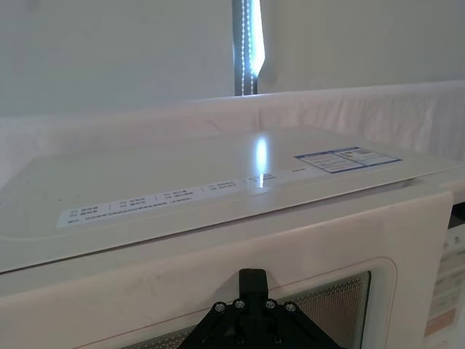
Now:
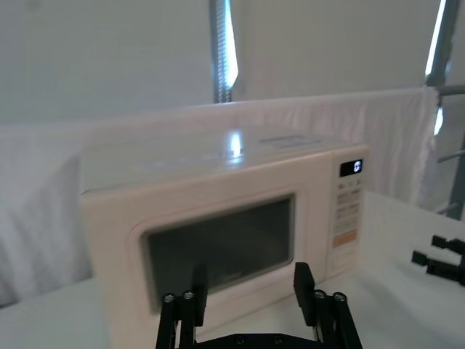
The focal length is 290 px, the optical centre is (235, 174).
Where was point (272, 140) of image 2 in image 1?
[316, 156]
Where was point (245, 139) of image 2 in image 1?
[273, 154]
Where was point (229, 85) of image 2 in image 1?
[254, 73]
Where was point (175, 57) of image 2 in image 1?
[186, 37]
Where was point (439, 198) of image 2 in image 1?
out of view
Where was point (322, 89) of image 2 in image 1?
[372, 79]
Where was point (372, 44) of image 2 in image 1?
[438, 22]
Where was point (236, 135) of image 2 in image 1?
[262, 145]
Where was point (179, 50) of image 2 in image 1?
[191, 27]
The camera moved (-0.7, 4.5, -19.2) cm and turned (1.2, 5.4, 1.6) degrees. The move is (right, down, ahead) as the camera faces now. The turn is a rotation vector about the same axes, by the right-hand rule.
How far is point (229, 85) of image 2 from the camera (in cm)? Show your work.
In image 1: (254, 73)
Lens distortion: small
With the camera's turn undone = (254, 73) rotated by (-1.2, -5.4, -1.6) degrees = (224, 80)
Disparity in x = 224 − 229 = -5 px, too small to triangulate
Estimated depth ≈ 94.9 cm
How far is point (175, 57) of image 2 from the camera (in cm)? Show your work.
In image 1: (186, 37)
Lens distortion: small
With the camera's turn undone = (186, 37) rotated by (-1.2, -5.4, -1.6) degrees = (154, 43)
Disparity in x = 154 − 175 = -21 px
Pixels from centre = 154 − 235 = -81 px
Depth = (focal length × move right − pixels from centre × move ahead) / disparity = (290 × (-0.7) − (-81) × (-19.2)) / (-21) = (-203 − 1555.2) / (-21) = -1758.2 / (-21) = 83.7 cm
